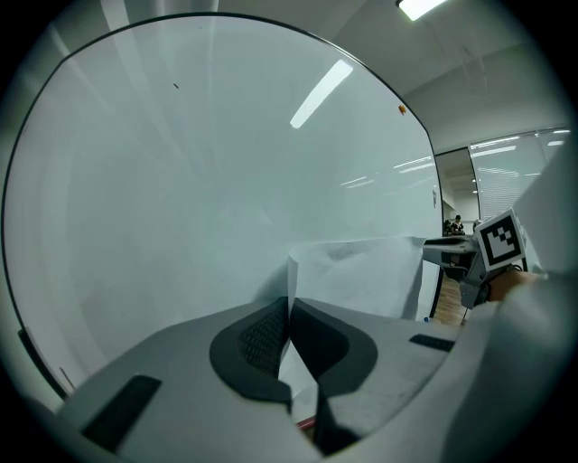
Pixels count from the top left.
how far away is point (331, 170) from the camera in this shot
Reply in plain English.
The camera depth at point (331, 170) is 13.0 centimetres.

how far away is point (228, 261) from the camera in this shot
Reply in plain English.
The camera depth at point (228, 261) is 9.5 centimetres.

how far away is point (163, 233) from the camera in this shot
Reply in plain English.
The camera depth at point (163, 233) is 7.6 centimetres.

how far away is point (396, 220) from the camera in this shot
Reply in plain English.
The camera depth at point (396, 220) is 18.5 centimetres.

how far away is point (332, 235) from the camera in this shot
Reply in plain English.
The camera depth at point (332, 235) is 13.2 centimetres.

